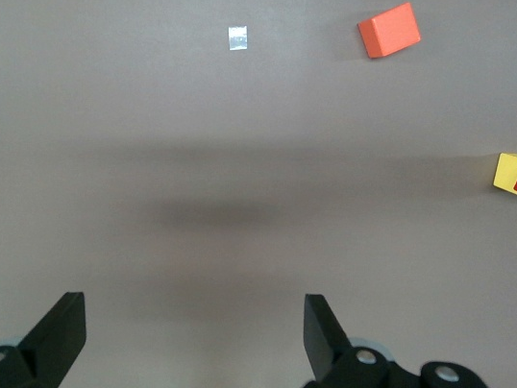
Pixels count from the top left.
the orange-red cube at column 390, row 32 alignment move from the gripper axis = 22.0 centimeters right, then 19.5 centimeters up
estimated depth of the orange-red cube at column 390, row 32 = 45.5 centimeters
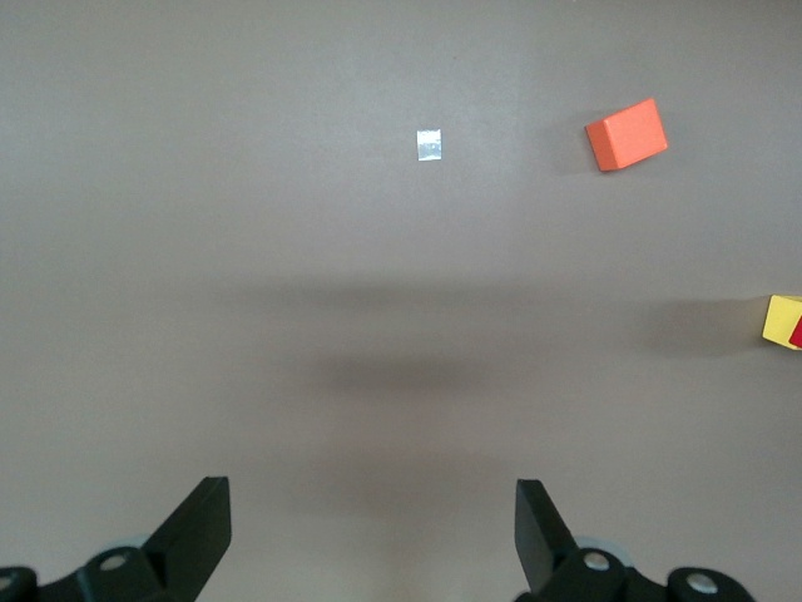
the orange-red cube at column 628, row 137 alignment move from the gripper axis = 22.0 centimeters right, then 19.5 centimeters up
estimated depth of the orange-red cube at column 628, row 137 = 45.5 centimeters
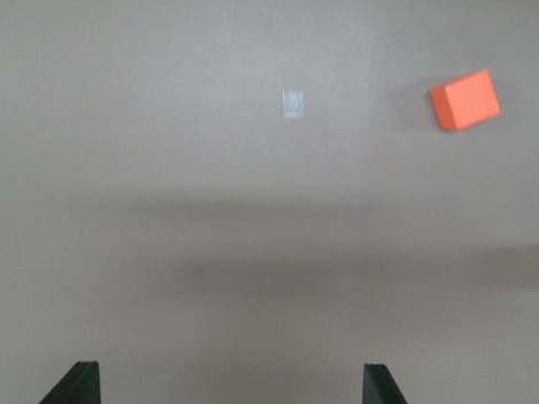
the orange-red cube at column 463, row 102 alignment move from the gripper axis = 23.1 centimeters right, then 14.5 centimeters up
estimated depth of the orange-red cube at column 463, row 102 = 48.6 centimeters
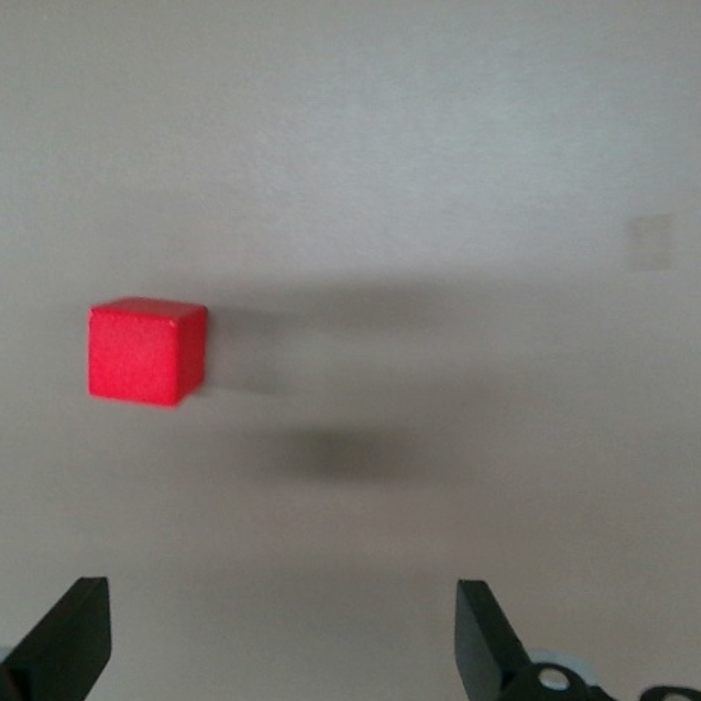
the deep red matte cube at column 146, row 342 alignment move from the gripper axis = 8.2 centimeters left, then 6.4 centimeters up
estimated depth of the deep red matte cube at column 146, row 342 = 30.9 centimeters
